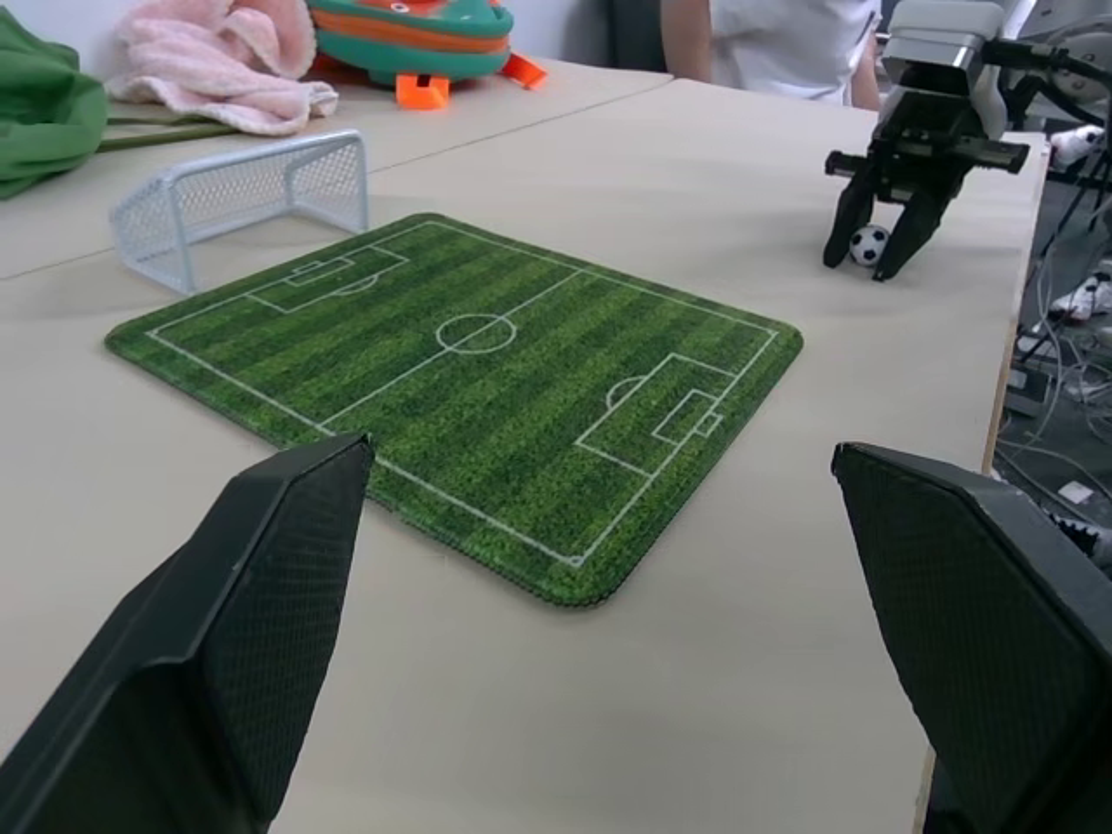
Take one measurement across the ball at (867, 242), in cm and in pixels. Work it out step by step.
Physical span ≈ 2.4 cm
Edges: (859, 264), (875, 224)
Apparent span = √((875 - 859)² + (264 - 224)²) = 43 px
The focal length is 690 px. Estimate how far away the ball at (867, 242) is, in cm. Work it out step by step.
Depth = focal length × physical span / apparent span = 690 × 2.4 / 43 = 38.5 cm
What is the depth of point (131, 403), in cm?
25.1
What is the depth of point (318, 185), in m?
0.394
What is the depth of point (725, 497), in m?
0.225
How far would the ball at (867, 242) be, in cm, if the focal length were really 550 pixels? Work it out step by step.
Depth = focal length × physical span / apparent span = 550 × 2.4 / 43 = 30.7 cm
